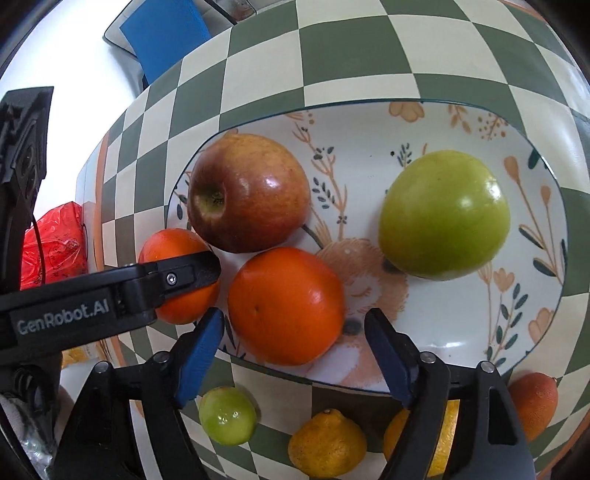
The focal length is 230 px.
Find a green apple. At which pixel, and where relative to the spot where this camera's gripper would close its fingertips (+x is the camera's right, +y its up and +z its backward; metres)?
[444,214], offset (0.050, 0.049, 0.066)

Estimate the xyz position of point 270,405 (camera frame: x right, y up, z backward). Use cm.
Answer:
(-2.1, -14.1, -17.2)

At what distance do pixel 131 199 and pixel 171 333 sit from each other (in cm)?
18.0

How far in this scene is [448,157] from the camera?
2.53 inches

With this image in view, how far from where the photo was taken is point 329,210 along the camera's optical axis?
0.128m

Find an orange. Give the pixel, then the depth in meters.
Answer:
(285,306), 0.088 meters

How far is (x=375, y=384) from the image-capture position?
0.106m

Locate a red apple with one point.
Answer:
(247, 192)

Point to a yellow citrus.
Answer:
(326, 443)

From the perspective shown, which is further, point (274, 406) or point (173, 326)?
point (173, 326)

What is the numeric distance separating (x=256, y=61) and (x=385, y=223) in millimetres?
180

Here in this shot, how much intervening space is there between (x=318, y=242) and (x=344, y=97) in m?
0.098

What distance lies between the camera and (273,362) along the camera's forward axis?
98mm

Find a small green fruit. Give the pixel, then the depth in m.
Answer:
(226, 415), 0.143 m

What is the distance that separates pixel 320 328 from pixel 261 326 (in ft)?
0.081

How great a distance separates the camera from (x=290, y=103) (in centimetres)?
13.8

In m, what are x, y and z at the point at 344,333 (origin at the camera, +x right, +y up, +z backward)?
(0.031, -0.050, -0.128)

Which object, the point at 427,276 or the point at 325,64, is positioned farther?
the point at 325,64

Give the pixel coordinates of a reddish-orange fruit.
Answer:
(534,402)

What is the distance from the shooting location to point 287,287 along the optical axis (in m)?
0.090

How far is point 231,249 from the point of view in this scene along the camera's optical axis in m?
0.106

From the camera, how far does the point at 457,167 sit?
0.200 ft

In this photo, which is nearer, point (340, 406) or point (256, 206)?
point (256, 206)
